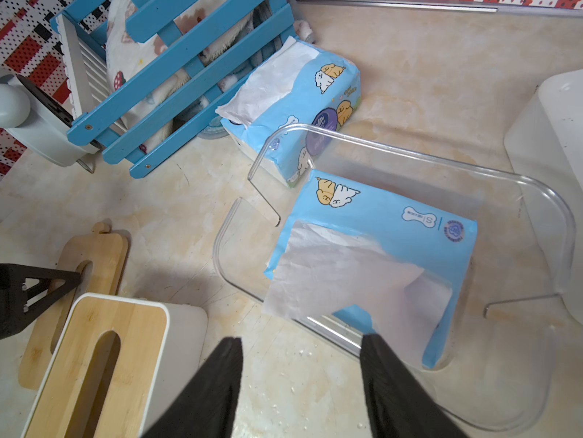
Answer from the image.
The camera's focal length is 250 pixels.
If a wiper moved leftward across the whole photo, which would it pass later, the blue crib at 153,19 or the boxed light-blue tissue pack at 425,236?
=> the blue crib
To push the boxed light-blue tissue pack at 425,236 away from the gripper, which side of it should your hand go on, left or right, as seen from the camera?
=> left
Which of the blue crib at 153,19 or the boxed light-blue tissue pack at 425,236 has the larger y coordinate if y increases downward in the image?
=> the boxed light-blue tissue pack
